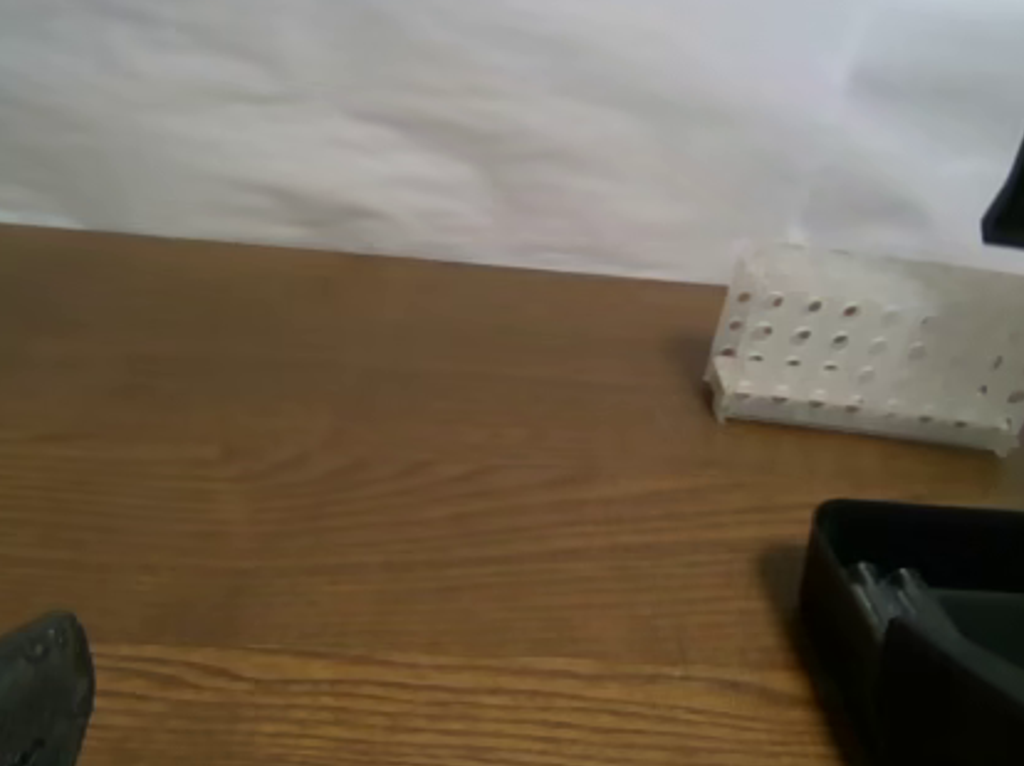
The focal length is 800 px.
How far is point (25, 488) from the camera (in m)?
0.364
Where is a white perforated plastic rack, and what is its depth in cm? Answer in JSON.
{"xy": [874, 344], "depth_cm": 46.6}
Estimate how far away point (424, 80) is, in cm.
57.2
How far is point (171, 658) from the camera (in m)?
0.294
